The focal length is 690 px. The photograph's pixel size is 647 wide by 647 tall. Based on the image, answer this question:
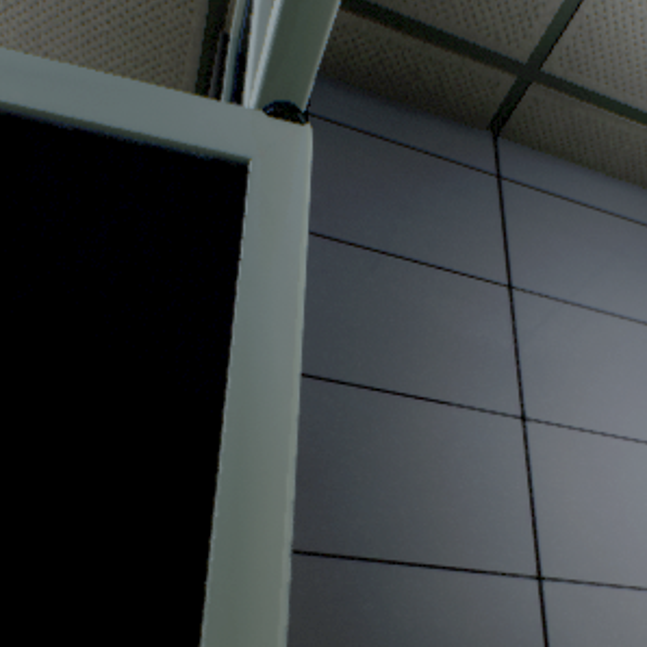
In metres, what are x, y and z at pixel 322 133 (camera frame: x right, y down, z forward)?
(0.01, -0.58, 2.41)

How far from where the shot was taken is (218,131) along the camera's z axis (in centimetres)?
103

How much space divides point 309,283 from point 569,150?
131cm

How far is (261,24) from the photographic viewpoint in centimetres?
132

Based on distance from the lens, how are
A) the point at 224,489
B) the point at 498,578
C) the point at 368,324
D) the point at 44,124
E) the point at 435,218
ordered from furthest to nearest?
1. the point at 435,218
2. the point at 368,324
3. the point at 498,578
4. the point at 44,124
5. the point at 224,489

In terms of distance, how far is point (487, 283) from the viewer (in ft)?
7.45

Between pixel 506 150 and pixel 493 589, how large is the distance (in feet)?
5.46

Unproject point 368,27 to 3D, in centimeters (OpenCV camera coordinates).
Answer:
(16, -90, 243)

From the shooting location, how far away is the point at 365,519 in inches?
65.9

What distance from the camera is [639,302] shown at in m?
2.46

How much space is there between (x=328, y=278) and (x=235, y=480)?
1374 millimetres

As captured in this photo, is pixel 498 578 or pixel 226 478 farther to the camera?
pixel 498 578

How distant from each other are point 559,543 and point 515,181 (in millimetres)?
1363

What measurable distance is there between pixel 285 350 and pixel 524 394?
1.39m

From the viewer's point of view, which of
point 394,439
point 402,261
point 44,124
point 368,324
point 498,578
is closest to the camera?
point 44,124

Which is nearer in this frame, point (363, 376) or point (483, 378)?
point (363, 376)

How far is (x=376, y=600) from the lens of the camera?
5.12 ft

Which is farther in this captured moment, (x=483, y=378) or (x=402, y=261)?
(x=402, y=261)

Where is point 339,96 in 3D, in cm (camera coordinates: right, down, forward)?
(7, -72, 254)

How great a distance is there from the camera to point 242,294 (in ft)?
2.89

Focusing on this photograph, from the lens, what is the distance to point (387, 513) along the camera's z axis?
5.58 feet

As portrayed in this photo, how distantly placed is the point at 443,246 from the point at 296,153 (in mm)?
1331

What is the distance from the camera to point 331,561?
1.59 meters
